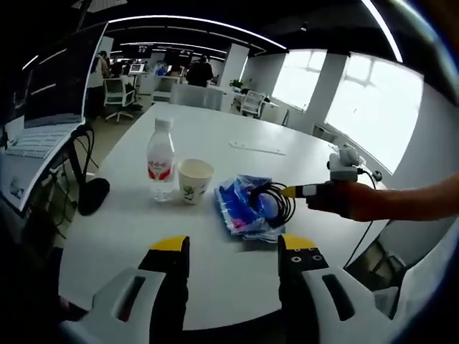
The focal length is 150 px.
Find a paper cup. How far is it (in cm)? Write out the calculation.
Location: (195, 172)
Endpoints: (195, 159), (195, 203)
Apparent size = 203 − 159 = 44 px
Actual size ≈ 9.5 cm
Distance from the camera = focal length × actual size / apparent size = 150 × 9.5 / 44 = 32.4 cm
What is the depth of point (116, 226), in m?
0.21
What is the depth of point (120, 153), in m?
0.37
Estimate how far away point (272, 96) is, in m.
4.35
